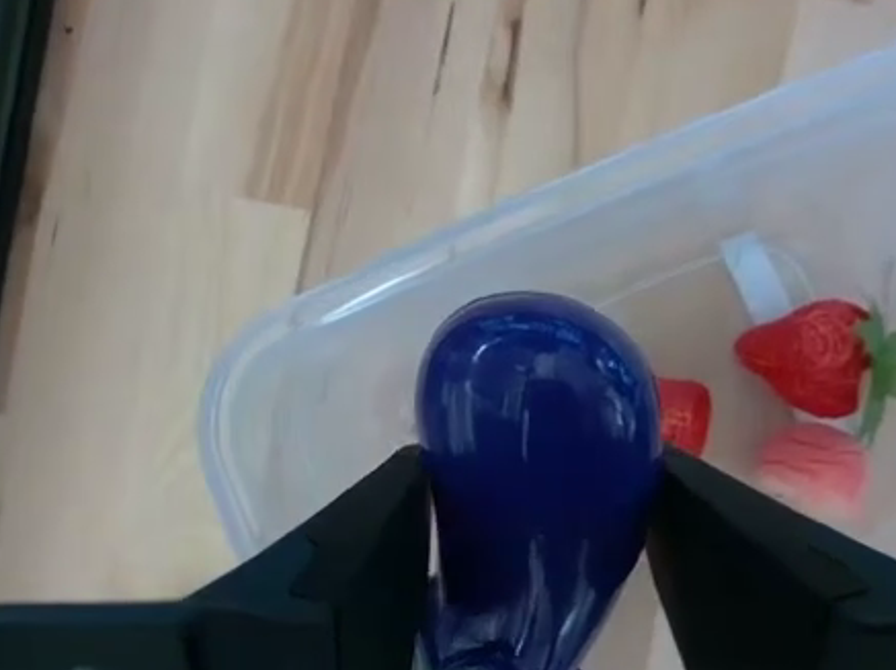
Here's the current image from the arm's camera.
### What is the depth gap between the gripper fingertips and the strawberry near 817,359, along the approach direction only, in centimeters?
6.6 cm more.

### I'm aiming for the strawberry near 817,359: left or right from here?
For the strawberry near 817,359, it's right.

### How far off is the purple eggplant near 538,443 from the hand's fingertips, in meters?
0.021 m.

